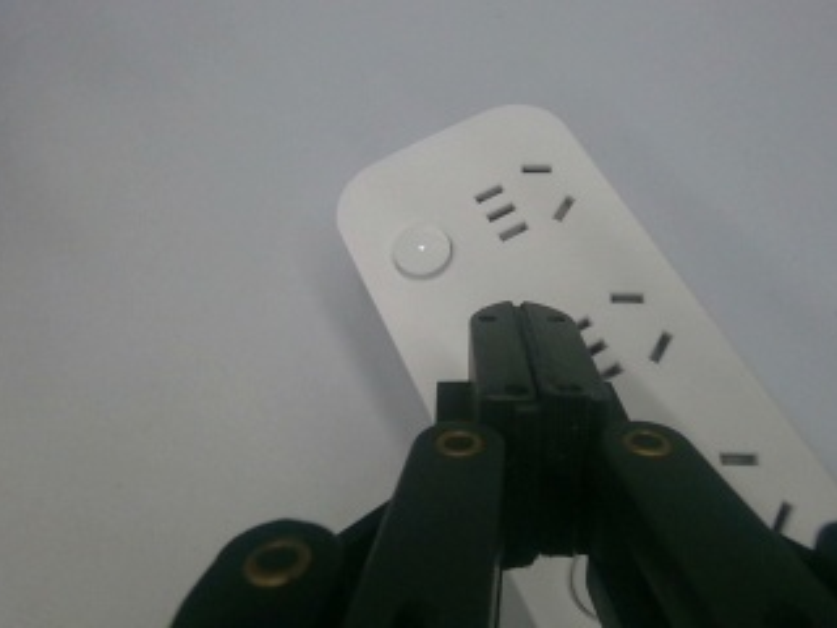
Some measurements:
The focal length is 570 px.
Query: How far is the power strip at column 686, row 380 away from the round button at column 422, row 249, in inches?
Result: Around 2.6 inches, point to point.
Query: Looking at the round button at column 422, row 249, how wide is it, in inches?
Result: Something like 0.6 inches.
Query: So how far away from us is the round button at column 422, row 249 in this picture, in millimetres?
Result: Estimated at 138 millimetres.
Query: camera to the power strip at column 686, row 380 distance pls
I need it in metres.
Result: Somewhere near 0.122 metres.
